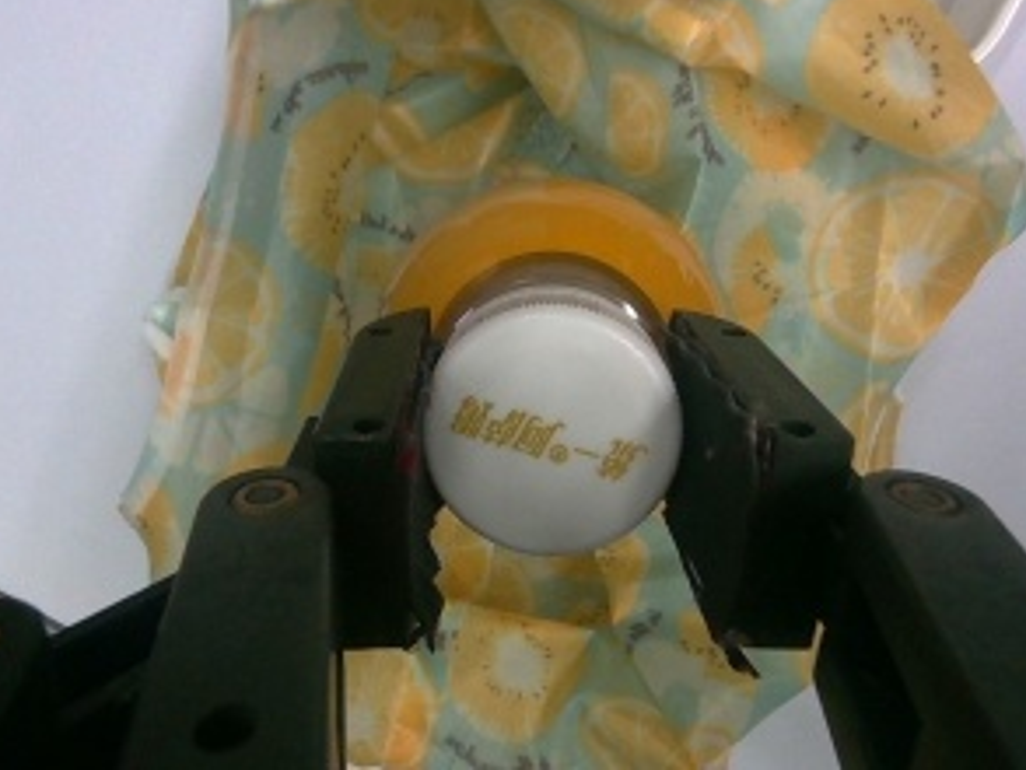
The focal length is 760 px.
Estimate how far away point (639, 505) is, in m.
0.09
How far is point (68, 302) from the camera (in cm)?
31.6
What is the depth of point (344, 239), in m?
0.21
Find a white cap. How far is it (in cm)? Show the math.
Pixel: (555, 407)
Endpoints: (553, 288), (553, 551)
Apparent size = 551 − 288 = 263 px
Actual size ≈ 3.2 cm
Depth = focal length × actual size ÷ apparent size = 760 × 3.2 ÷ 263 = 9.2 cm
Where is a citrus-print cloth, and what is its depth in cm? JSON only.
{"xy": [723, 75], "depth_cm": 20.2}
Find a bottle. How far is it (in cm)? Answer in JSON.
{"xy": [555, 274], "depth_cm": 10.3}
